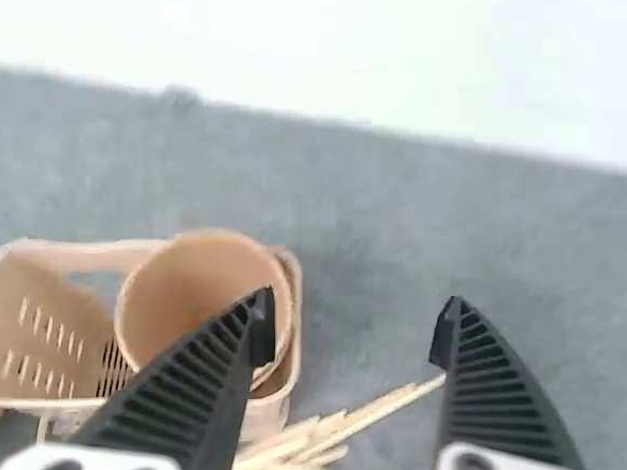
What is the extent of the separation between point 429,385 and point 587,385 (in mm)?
119

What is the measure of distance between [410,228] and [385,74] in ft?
0.451

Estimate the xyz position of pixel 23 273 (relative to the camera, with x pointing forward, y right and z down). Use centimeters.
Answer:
(24.0, -14.5, 1.9)

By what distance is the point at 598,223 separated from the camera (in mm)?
435

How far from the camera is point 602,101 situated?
412mm

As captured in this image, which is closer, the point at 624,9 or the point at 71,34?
the point at 624,9

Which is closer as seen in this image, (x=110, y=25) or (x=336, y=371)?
(x=336, y=371)

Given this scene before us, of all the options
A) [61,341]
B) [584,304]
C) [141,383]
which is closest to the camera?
[141,383]

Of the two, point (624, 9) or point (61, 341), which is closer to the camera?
point (61, 341)

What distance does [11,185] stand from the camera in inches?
16.41

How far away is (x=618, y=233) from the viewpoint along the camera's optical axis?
17.00 inches

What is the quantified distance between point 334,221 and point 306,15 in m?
0.169

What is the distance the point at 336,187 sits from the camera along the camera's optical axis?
433mm

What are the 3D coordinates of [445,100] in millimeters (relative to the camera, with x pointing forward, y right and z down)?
(444, 119, -122)

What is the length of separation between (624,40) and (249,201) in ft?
1.014

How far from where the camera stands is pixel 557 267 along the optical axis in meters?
0.414

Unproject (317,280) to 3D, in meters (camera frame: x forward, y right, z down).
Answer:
(0.394, 0.003, 0.037)

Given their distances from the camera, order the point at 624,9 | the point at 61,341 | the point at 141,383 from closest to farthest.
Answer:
the point at 141,383 < the point at 61,341 < the point at 624,9

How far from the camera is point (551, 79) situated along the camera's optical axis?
1.322 ft

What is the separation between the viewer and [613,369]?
38.1 cm

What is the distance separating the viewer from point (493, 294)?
1.310 ft

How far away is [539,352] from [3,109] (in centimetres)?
51.3

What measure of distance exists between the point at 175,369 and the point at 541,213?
412 millimetres
